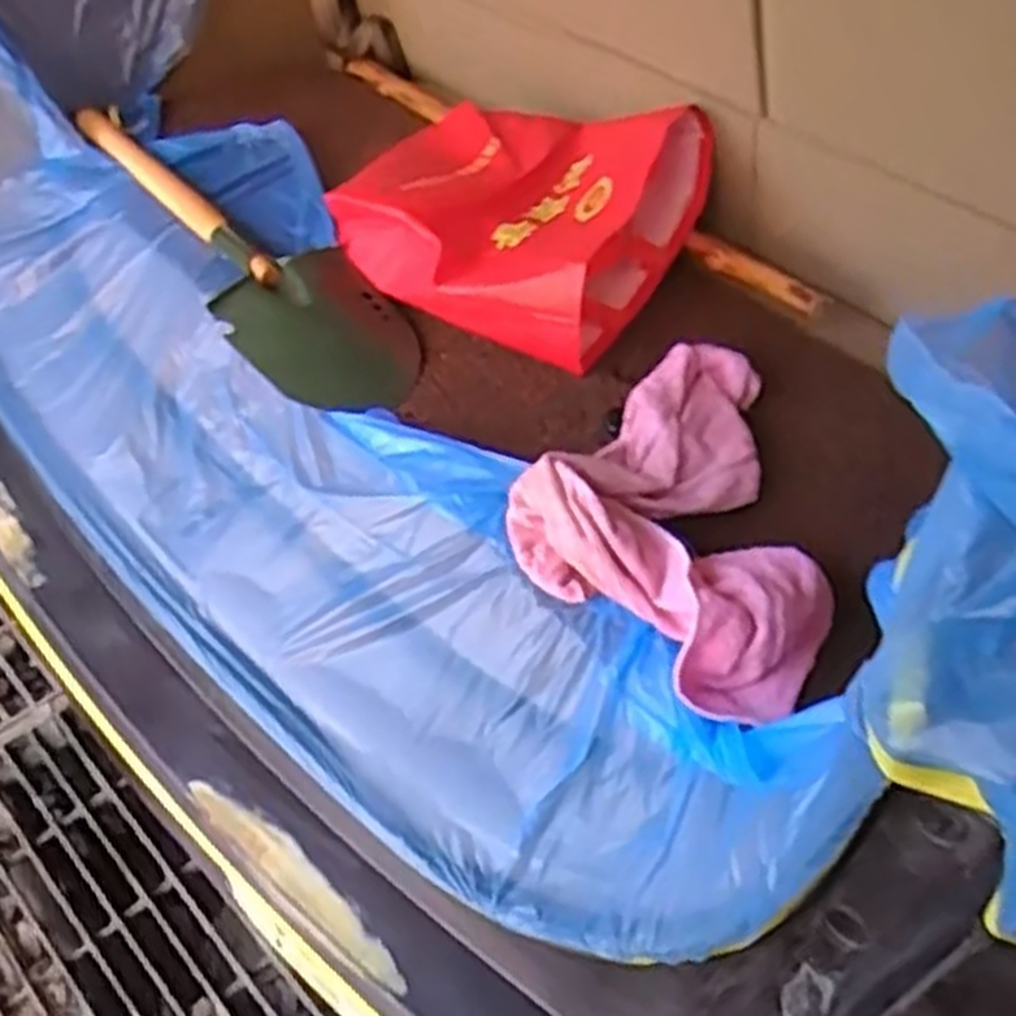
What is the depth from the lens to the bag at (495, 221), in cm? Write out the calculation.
Edges: (327, 202), (706, 202)
True span across the view ≈ 40.5 cm
Span in pixels = 706 - 327 = 379 px
Focal length ≈ 1030 px
Depth = focal length · true span / span in pixels = 1030 · 40.5 / 379 = 110.1 cm
